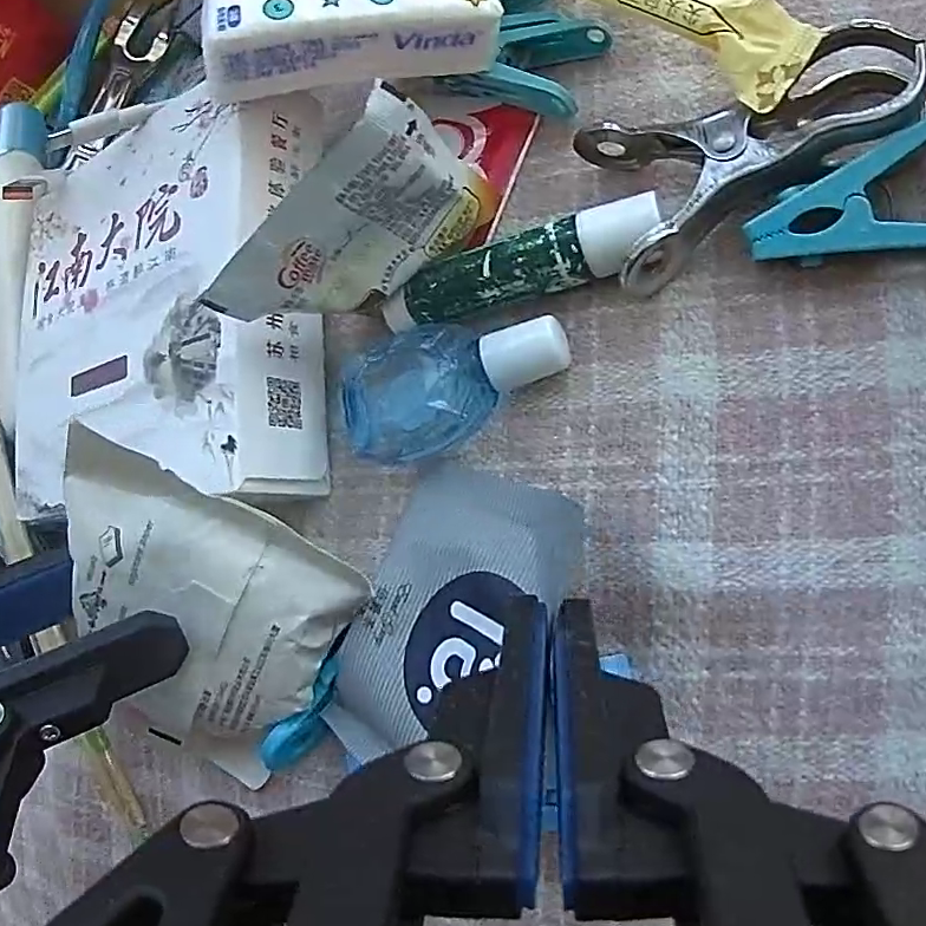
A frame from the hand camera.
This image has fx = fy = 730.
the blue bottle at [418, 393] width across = 2.6 centimetres.
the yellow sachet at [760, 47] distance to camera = 13.4 centimetres.
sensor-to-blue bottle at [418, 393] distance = 16.0 centimetres.
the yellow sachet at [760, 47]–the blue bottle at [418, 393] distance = 10.7 centimetres.
